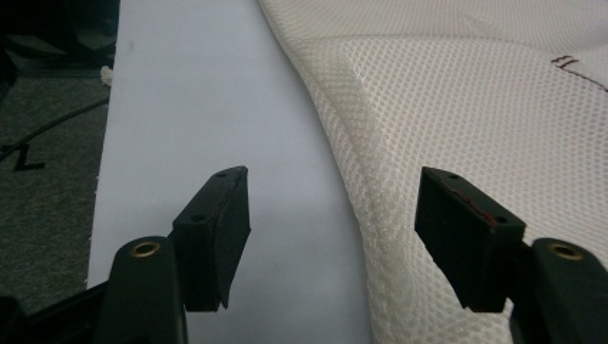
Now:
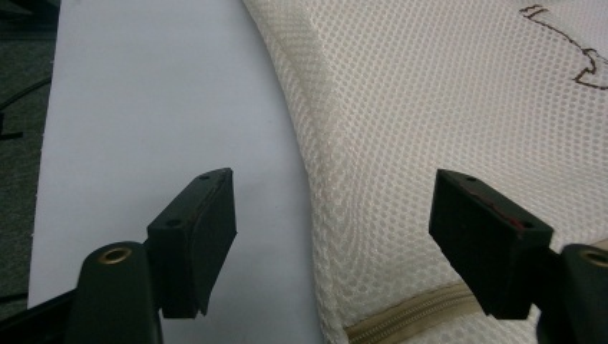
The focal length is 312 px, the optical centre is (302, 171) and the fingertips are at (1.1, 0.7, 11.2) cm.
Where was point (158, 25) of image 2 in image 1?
[204, 70]
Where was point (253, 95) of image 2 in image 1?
[298, 140]
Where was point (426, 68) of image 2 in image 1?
[466, 115]
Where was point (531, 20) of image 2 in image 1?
[564, 70]
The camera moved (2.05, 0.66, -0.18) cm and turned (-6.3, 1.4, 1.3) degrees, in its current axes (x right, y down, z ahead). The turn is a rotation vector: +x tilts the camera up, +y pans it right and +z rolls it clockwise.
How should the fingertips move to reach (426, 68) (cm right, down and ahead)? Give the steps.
Match in image 1: (466, 115)
Lens distortion: small
Without the rotation = (466, 115) rotated by (6.3, -1.4, -1.3) degrees = (459, 76)
Parallax in x = 459 − 426 = 33 px
Pixels from centre = 459 − 302 = 157 px
Depth = (focal length × move right − pixels from centre × move ahead) ÷ parallax = (312 × 2.05 − 157 × (-0.18)) ÷ 33 = (639.6 − (-28.26)) ÷ 33 = 667.86 ÷ 33 = 20.2 cm
Right of the camera = (x − centre x) × depth ÷ focal length = (426 − 302) × 20.2 ÷ 312 = 8.0 cm
Down from the camera = (y − centre y) × depth ÷ focal length = (68 − 171) × 20.2 ÷ 312 = -6.7 cm
From the fingertips = (right, down, depth) − fingertips = (8.0, -6.7, 20.2) − (1.1, 0.7, 11.2) = (6.9, -7.4, 9.0) cm
If I closed now, would that point be between the fingertips? no
